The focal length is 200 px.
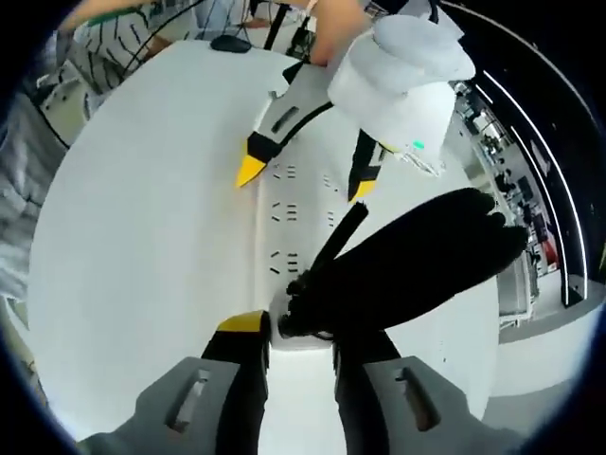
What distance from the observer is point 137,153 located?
0.528ft

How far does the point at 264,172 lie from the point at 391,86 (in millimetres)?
155

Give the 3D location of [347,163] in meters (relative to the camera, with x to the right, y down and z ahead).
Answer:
(0.070, -0.094, 0.284)

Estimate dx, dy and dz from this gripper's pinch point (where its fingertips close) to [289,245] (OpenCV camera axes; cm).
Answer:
(-2.1, -4.0, 3.6)

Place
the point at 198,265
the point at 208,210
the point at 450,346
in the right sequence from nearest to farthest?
the point at 198,265
the point at 208,210
the point at 450,346

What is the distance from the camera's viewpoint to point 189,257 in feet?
0.511

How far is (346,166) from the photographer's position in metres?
0.279

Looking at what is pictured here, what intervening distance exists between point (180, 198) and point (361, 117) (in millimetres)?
172

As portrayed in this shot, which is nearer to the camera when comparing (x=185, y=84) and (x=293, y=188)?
(x=293, y=188)

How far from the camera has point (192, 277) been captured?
151mm

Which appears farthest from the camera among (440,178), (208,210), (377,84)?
(440,178)

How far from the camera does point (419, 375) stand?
0.046m

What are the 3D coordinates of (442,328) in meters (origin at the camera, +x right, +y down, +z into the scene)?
(0.248, 0.178, 0.252)

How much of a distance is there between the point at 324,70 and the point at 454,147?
2.554m

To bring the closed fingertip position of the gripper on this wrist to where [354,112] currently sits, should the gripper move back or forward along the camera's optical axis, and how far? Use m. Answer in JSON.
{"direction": "back", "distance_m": 0.042}

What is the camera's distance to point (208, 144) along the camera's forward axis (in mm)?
202

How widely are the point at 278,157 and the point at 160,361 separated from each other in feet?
0.765

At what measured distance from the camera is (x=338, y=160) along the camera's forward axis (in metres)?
0.276

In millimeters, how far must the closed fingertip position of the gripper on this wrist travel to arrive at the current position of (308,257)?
46

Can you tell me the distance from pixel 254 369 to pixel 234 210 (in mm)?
153

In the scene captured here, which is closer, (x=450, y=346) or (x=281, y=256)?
(x=281, y=256)

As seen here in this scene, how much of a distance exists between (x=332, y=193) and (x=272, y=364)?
0.187 metres

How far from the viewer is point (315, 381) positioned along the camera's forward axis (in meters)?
0.155

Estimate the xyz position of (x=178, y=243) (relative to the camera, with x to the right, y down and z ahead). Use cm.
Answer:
(-11.0, 1.5, 15.5)

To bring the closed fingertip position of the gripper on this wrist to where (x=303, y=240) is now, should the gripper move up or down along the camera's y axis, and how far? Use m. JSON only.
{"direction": "up", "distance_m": 0.044}

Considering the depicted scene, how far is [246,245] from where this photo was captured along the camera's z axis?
0.595ft

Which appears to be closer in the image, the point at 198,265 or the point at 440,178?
the point at 198,265
